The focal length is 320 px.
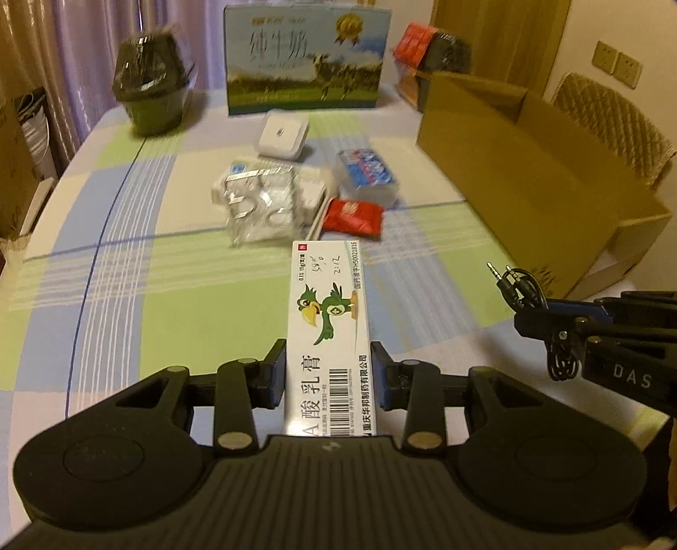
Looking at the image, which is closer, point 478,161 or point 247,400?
point 247,400

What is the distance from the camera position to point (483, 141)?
0.327m

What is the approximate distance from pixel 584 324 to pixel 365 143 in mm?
406

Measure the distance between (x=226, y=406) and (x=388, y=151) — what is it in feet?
1.463

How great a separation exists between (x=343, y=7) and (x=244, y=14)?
0.507 ft

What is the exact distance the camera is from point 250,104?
1.572 ft

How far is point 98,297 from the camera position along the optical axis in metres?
0.247

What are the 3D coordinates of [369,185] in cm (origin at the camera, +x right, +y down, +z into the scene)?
(3.4, -9.6, 34.0)

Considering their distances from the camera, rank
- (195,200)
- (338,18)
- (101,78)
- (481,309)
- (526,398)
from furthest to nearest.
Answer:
1. (101,78)
2. (338,18)
3. (195,200)
4. (481,309)
5. (526,398)

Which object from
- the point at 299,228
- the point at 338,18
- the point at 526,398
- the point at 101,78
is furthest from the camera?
the point at 101,78

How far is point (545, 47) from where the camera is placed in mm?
652

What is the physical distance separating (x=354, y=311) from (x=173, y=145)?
429 mm

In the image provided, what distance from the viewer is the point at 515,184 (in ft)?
0.975

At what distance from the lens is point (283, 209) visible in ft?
1.005

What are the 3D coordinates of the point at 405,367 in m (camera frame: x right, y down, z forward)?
(0.023, 0.031, 0.105)

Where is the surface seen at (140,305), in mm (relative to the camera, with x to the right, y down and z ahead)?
(-176, 28, 250)

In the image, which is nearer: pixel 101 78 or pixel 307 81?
pixel 307 81

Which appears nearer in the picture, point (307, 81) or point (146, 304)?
point (146, 304)

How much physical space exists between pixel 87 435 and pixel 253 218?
0.267 meters

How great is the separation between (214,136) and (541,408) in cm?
50.8

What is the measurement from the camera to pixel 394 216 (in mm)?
359

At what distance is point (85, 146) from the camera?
413mm

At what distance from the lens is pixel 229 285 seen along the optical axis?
27.7cm
